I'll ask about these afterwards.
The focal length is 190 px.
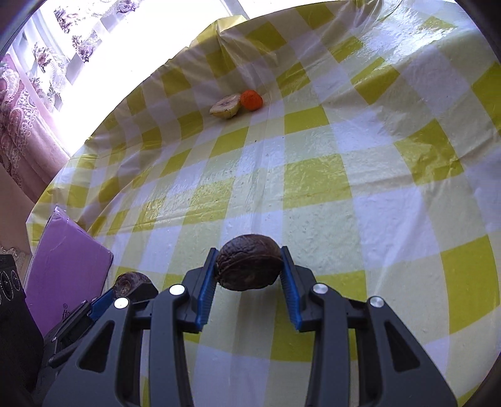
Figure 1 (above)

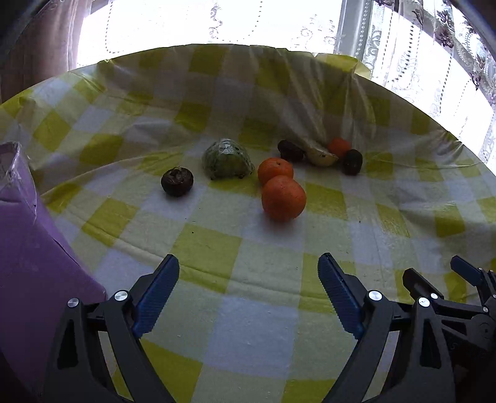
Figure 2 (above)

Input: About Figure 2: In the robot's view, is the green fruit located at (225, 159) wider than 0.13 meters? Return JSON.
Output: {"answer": false}
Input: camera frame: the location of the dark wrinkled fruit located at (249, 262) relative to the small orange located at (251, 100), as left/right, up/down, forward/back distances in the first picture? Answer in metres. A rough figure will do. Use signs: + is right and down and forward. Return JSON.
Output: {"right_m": 0.00, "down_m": 0.20, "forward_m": -0.20}
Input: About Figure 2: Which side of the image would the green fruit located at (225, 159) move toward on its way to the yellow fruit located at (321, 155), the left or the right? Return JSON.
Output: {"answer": "right"}
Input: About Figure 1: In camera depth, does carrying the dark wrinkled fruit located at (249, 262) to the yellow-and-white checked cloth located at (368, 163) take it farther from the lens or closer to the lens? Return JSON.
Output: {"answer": "farther"}
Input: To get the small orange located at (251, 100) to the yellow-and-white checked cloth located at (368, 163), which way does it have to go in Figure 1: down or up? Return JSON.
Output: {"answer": "down"}
